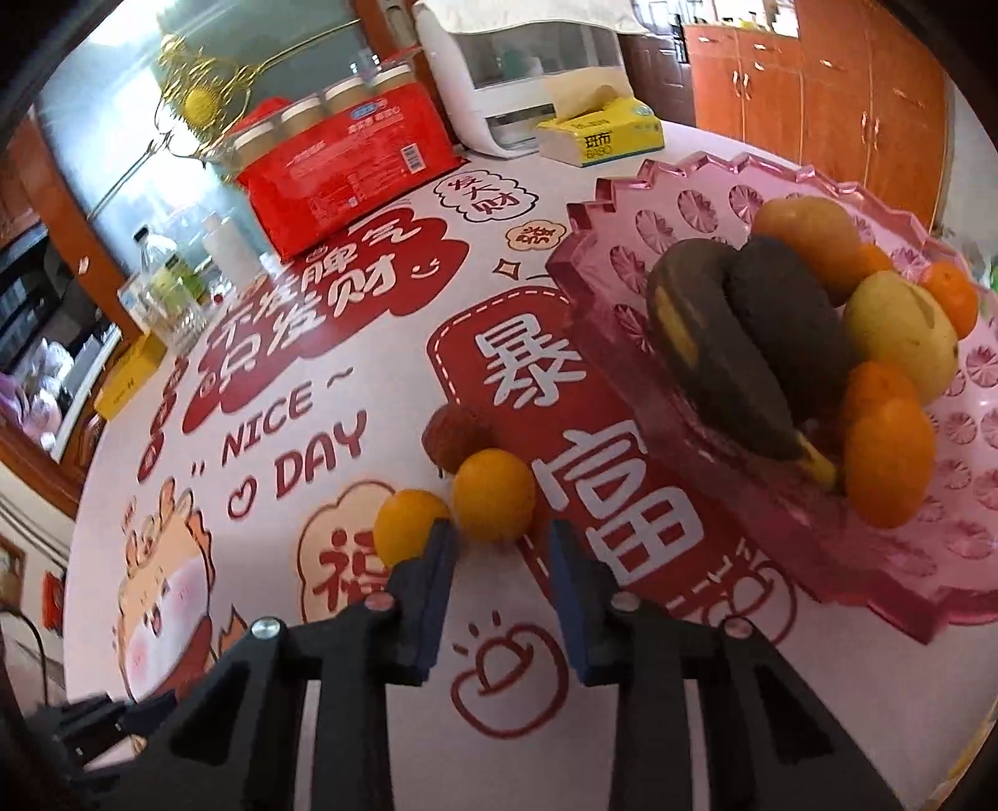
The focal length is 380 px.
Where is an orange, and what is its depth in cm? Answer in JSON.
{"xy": [493, 494], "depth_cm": 13.2}
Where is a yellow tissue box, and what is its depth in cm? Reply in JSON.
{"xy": [625, 128], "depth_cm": 32.3}
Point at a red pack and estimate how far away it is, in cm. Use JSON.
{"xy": [382, 147], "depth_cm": 37.8}
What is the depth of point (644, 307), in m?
0.14
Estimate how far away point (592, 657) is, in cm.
6.6
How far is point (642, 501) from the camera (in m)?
0.14
